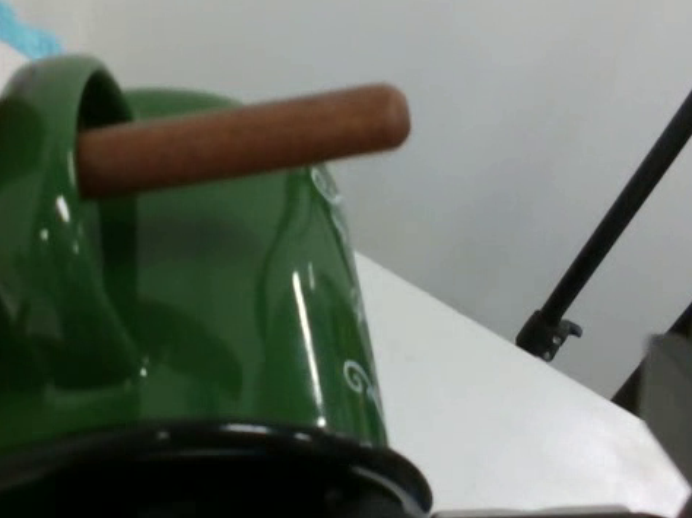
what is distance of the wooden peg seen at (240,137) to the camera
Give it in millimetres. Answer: 119 millimetres
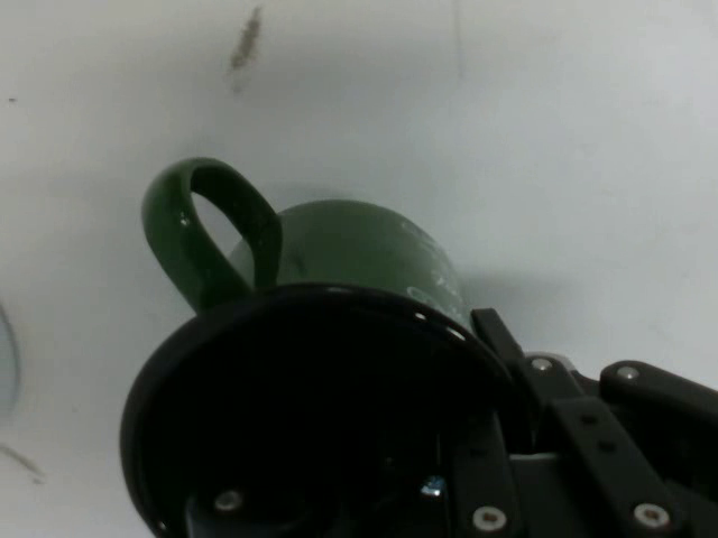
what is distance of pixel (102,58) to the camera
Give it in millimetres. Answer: 238 millimetres
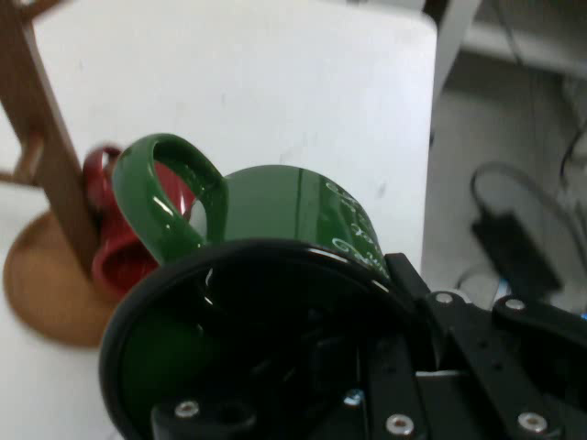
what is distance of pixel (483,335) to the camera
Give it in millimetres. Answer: 121 millimetres
